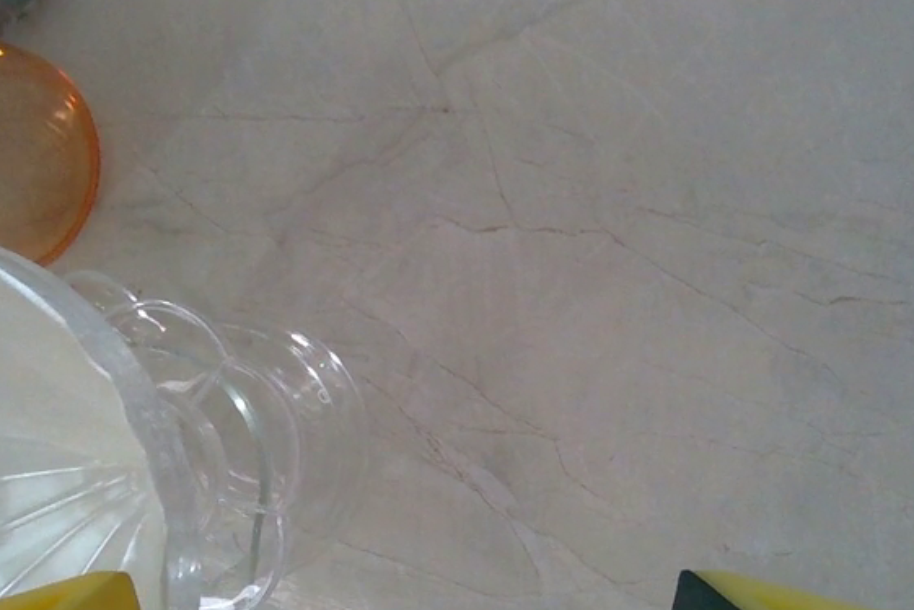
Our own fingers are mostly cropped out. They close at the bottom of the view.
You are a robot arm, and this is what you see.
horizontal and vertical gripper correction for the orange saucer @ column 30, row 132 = Left: 0.169 m; up: 0.039 m
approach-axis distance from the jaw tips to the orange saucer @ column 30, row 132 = 0.236 m
